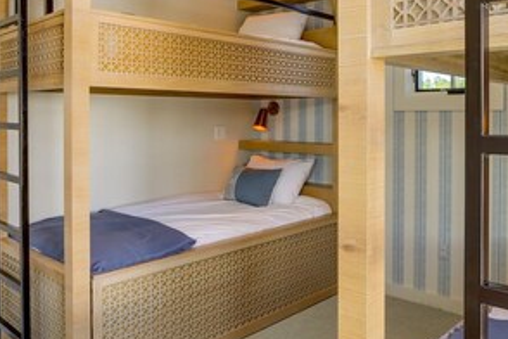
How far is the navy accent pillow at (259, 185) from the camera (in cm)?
383.4
